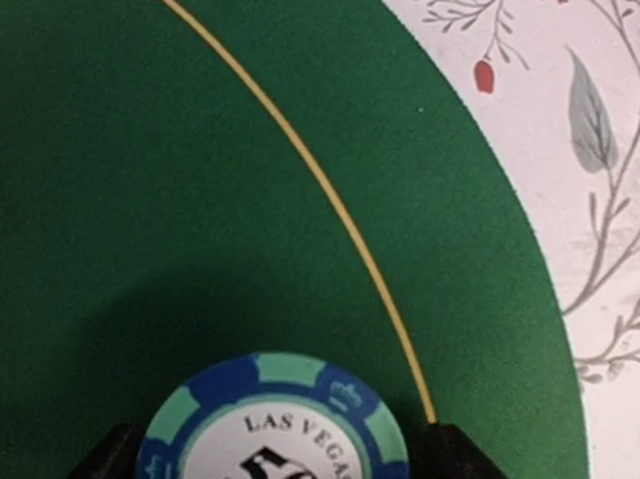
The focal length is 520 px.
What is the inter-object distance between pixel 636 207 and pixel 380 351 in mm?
74

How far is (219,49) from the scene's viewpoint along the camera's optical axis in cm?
10.6

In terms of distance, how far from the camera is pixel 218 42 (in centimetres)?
10.6

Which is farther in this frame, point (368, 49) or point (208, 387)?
point (368, 49)

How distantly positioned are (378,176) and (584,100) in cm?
5.8

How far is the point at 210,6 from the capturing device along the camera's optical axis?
0.11 metres

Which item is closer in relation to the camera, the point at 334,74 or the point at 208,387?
the point at 208,387

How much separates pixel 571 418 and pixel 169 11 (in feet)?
0.43

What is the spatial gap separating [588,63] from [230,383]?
114 millimetres

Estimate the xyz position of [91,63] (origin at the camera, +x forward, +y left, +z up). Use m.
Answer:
(0.103, 0.050, 0.038)

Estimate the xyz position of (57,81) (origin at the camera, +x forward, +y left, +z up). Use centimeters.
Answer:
(10.1, 5.8, 3.4)

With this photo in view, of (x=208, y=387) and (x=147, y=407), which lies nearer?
(x=208, y=387)

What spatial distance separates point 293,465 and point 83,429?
53 millimetres

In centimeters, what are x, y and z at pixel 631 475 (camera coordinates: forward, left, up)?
(10.9, -8.0, -6.2)

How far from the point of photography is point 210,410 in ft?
0.23

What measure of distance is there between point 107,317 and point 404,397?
0.205 feet

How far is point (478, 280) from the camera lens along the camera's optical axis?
0.11 metres

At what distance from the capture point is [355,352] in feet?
0.34

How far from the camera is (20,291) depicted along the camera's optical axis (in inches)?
3.83

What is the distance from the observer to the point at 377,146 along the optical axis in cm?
10.8

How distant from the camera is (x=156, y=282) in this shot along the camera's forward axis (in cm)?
10.1
